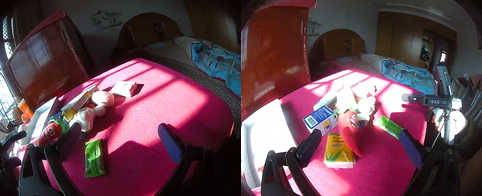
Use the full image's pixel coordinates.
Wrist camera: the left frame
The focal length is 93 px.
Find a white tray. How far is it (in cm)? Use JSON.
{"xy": [40, 119], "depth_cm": 41.1}
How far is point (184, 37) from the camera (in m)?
1.044
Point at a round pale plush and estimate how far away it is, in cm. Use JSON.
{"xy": [103, 98], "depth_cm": 26.4}
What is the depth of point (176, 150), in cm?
6.2
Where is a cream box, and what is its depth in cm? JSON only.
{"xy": [125, 88], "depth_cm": 28.7}
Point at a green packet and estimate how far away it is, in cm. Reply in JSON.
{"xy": [94, 158], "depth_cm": 15.9}
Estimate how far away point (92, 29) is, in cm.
133.9
